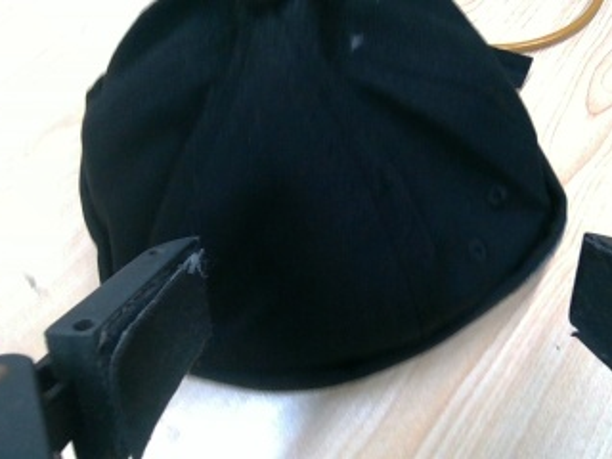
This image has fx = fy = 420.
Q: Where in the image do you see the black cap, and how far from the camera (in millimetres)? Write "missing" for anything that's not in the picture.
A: [324, 180], 150 mm
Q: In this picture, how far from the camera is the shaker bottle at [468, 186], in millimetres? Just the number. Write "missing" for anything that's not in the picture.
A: missing
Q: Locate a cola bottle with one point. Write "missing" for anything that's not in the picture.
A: missing
